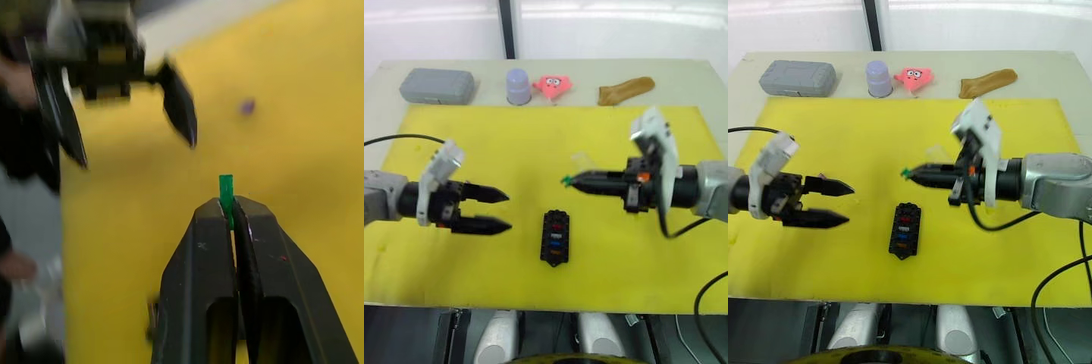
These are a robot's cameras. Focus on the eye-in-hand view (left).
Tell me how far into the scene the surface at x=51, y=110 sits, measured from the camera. 17.7 cm
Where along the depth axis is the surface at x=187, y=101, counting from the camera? 21.3 cm
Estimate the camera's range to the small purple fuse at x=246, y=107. 37.0 cm
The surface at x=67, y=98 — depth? 18.7 cm
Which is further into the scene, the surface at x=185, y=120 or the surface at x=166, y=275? the surface at x=185, y=120
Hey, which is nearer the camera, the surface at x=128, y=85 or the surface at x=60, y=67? the surface at x=60, y=67
